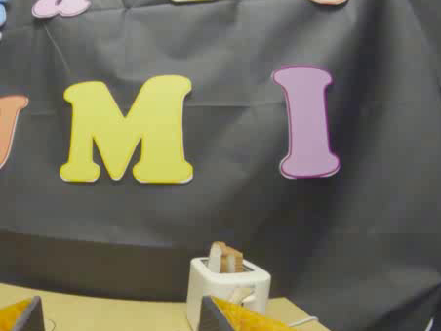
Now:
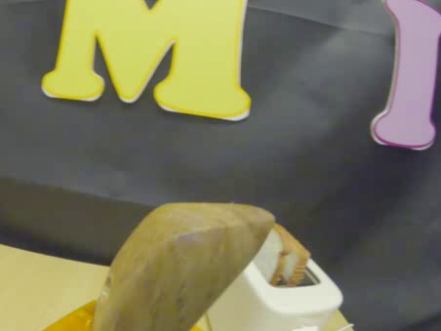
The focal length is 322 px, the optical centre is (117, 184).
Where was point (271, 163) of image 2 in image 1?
[214, 206]
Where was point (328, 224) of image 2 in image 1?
[271, 244]
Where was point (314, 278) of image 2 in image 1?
[249, 269]
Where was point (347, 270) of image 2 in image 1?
[306, 280]
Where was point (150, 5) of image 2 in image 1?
[124, 114]
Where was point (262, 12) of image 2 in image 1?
[195, 107]
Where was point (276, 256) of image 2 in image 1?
[219, 258]
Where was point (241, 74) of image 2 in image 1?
[184, 152]
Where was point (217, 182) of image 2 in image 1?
[180, 224]
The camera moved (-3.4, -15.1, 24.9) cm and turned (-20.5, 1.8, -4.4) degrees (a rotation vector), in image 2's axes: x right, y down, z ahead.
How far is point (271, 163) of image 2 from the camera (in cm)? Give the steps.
Same point in image 1: (214, 206)
Lens distortion: too large to triangulate
Depth ≈ 47.8 cm
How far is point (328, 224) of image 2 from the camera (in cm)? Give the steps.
Same point in image 1: (271, 244)
Lens distortion: too large to triangulate
Depth ≈ 49.4 cm
